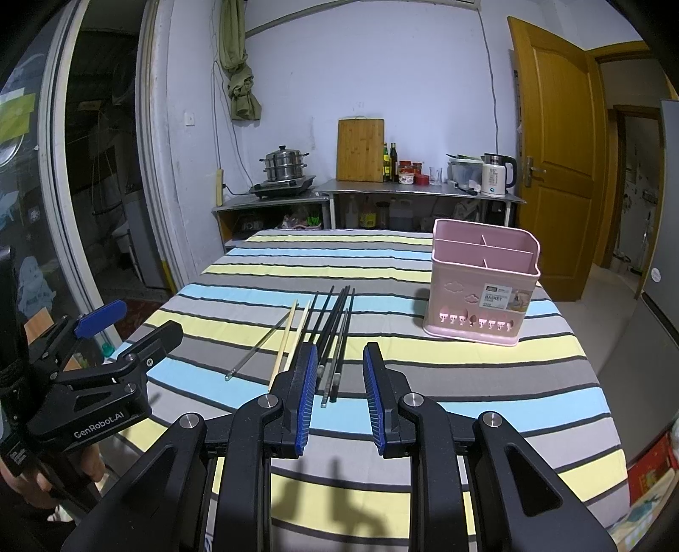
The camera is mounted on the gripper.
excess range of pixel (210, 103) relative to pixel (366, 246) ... 55.4 cm.
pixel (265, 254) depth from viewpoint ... 63.7 cm.
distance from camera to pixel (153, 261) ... 167.6 cm.
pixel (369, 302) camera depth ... 42.4 cm.
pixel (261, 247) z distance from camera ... 68.7 cm.
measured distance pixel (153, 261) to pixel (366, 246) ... 183.3 cm.
